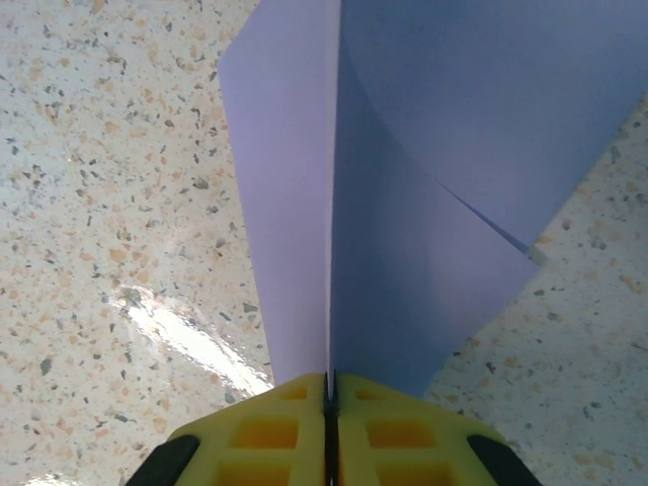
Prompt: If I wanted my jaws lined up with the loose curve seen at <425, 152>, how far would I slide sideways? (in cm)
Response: Right 2.5 cm

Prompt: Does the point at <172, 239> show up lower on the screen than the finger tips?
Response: No

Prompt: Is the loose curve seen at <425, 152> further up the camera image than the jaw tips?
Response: Yes

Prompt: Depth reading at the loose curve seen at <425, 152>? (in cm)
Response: 10.4 cm

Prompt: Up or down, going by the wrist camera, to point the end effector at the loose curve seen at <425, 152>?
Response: Up

